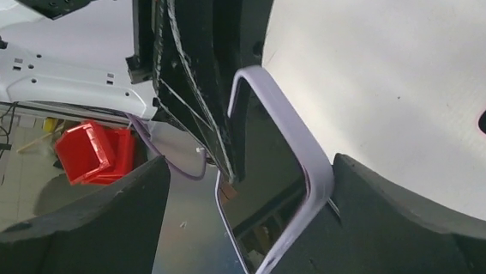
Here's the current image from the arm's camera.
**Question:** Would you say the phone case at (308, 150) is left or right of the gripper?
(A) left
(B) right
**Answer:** (B)

